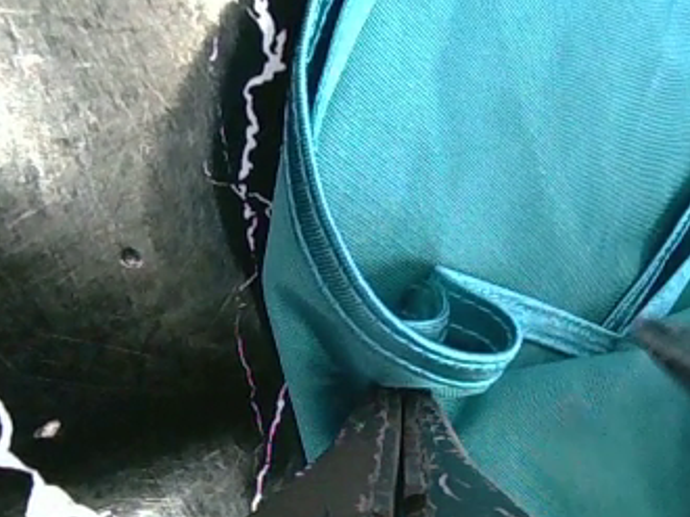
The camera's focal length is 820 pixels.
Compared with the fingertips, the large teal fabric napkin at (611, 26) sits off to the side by 43 millimetres right.
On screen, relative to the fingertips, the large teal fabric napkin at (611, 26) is higher.
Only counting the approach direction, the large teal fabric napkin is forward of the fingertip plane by 75 millimetres.
